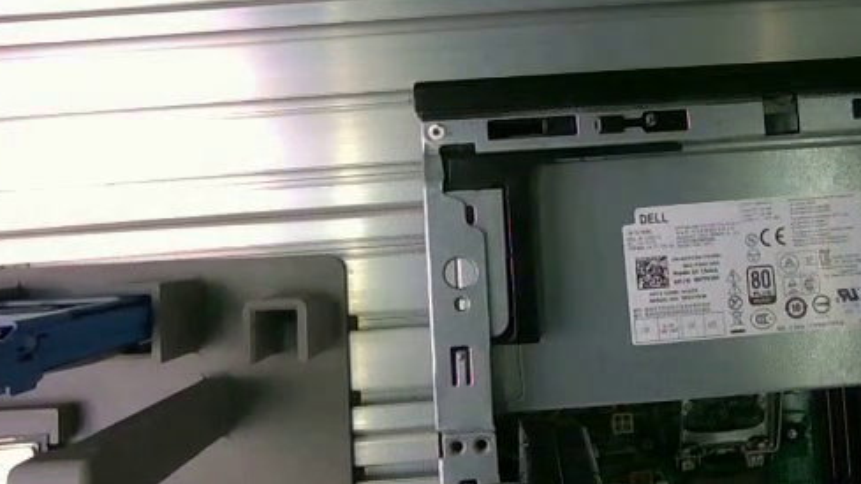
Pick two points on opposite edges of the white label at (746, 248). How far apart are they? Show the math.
True size ≈ 4.2 cm
Endpoints: (742, 200), (754, 334)
Size in the image = √((754 - 742)² + (334 - 200)²) = 135 px
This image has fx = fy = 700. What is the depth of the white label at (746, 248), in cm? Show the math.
Depth = focal length × true size / size in the image = 700 × 4.2 / 135 = 21.8 cm
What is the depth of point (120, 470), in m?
0.247
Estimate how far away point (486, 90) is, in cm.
20.9
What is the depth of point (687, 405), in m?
0.346
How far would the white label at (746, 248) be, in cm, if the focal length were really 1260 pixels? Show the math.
Depth = focal length × true size / size in the image = 1260 × 4.2 / 135 = 39.2 cm
